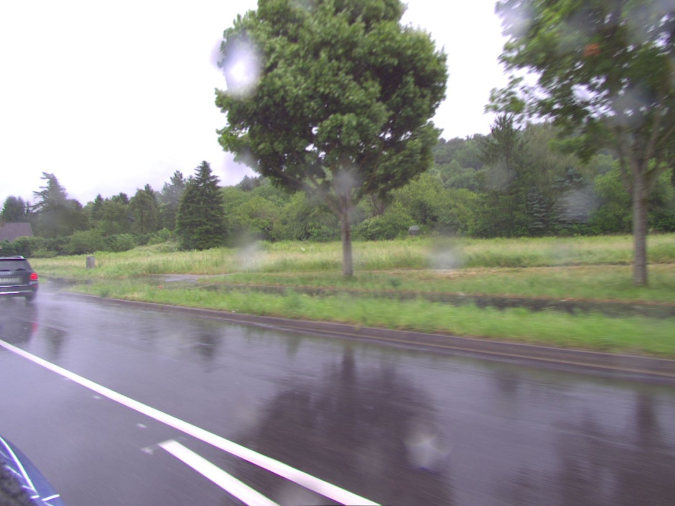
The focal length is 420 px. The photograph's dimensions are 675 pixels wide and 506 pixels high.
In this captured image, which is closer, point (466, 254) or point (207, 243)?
point (466, 254)

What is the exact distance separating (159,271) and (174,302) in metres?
15.4

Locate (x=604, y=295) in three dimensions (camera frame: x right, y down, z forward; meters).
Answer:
(6.19, 0.97, 9.57)

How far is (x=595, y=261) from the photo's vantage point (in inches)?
781

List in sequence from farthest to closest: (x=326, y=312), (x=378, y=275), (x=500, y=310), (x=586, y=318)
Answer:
(x=378, y=275) → (x=326, y=312) → (x=500, y=310) → (x=586, y=318)

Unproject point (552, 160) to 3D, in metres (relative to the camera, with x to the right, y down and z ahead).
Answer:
(28.23, -11.89, 54.47)

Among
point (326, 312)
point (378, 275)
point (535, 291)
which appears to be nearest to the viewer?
point (326, 312)

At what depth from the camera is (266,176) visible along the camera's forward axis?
17.5 metres

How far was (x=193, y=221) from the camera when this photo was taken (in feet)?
264

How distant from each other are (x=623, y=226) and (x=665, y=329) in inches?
2115

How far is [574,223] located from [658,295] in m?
48.9

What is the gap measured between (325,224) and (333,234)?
343 cm

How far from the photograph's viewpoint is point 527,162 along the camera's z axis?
57192 millimetres

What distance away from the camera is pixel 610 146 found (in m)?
13.0

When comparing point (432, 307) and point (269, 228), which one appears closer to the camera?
point (432, 307)

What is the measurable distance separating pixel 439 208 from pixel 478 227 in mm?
11574

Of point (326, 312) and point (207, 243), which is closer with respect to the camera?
point (326, 312)

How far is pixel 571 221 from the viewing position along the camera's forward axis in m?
51.9

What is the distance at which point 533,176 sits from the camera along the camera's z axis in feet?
178

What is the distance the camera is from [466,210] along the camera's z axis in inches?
2729

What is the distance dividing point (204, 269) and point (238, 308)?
56.4 ft

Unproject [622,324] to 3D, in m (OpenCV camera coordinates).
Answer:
(4.29, 1.05, 6.20)

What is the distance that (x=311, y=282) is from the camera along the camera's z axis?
1677 centimetres
